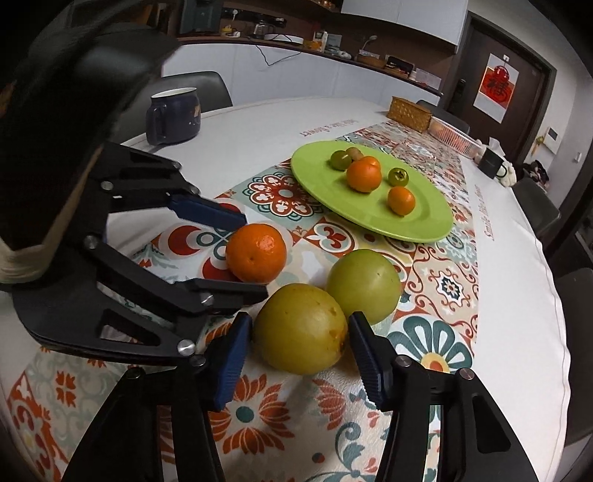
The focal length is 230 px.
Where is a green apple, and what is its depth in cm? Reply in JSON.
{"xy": [365, 285], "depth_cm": 12.2}
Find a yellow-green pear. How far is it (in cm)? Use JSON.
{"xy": [300, 327], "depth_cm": 9.7}
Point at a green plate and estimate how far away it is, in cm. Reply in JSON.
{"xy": [426, 222], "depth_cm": 23.3}
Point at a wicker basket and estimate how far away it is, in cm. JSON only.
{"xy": [409, 112], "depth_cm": 66.5}
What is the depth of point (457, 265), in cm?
21.4
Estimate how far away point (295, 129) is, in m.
0.397
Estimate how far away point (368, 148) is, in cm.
33.0
